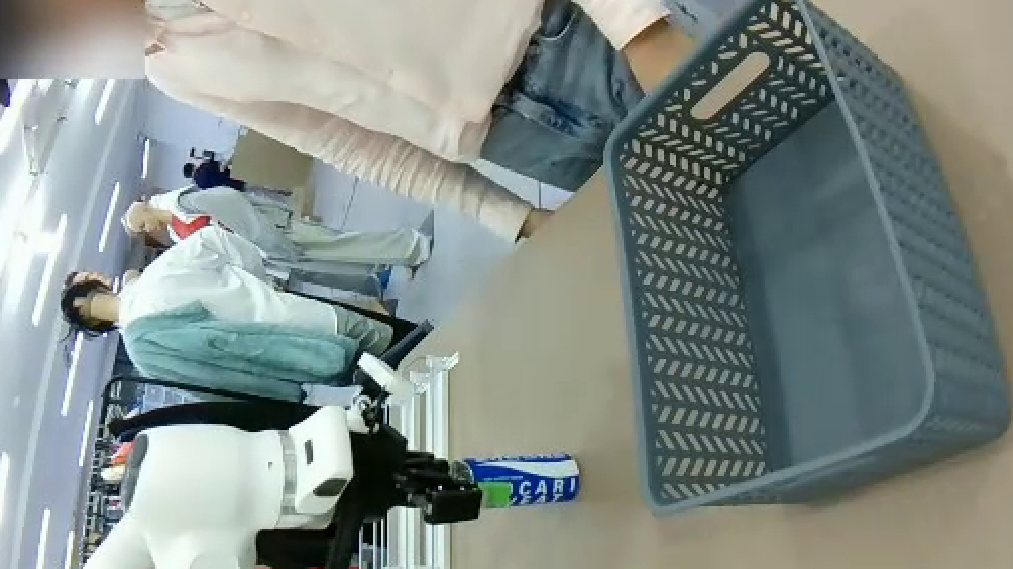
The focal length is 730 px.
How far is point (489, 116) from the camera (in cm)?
79.4
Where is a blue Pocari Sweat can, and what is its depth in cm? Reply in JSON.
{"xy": [543, 479], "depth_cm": 72.4}
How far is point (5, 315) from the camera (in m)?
3.489
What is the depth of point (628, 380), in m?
0.706
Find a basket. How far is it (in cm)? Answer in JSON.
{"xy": [814, 329], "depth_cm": 48.6}
